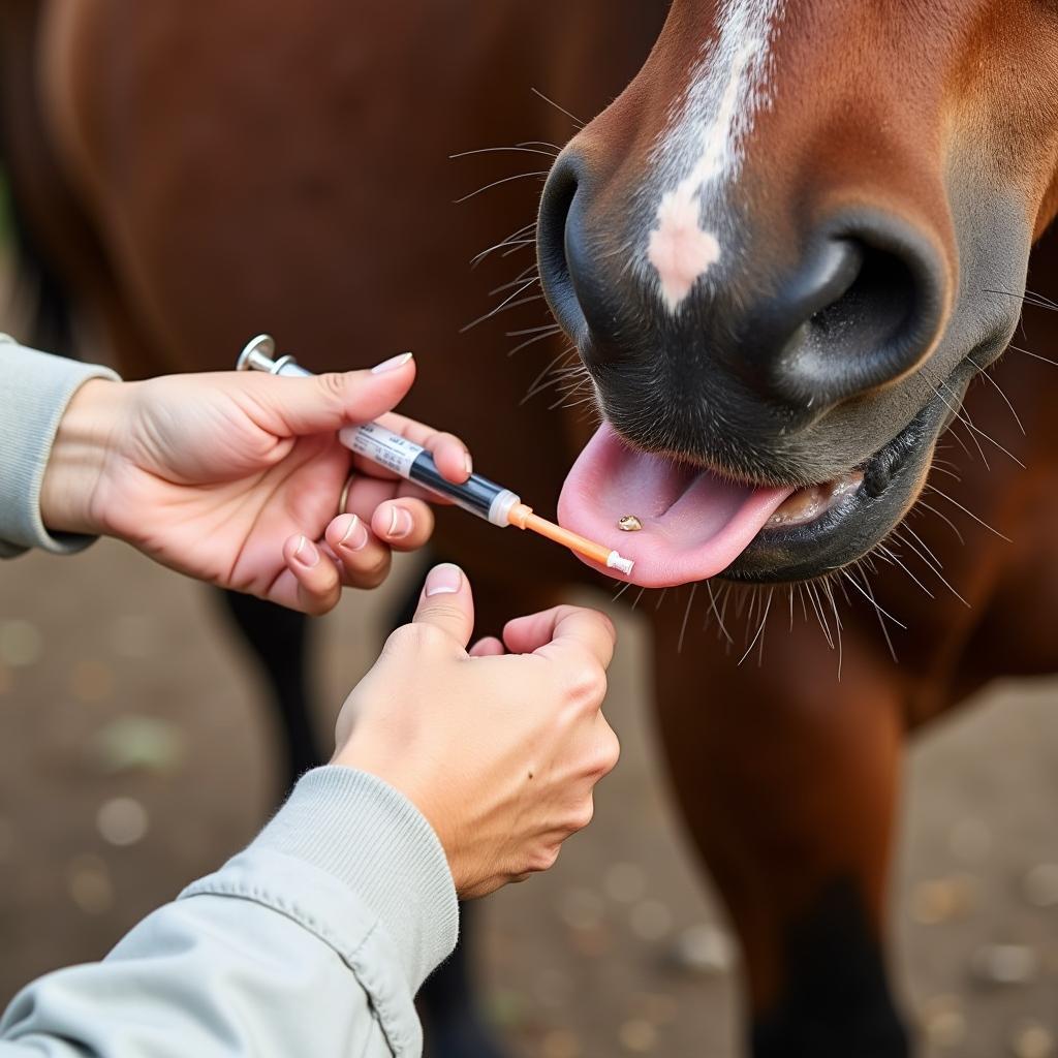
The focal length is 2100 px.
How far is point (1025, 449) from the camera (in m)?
0.992
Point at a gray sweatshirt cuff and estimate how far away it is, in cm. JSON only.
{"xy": [375, 858], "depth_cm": 69.2}
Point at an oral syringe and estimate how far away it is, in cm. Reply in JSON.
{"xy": [430, 474], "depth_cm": 86.6}
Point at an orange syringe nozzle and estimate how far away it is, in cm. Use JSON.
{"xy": [568, 538], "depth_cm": 78.1}
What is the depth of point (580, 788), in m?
0.785
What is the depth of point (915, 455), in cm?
80.1
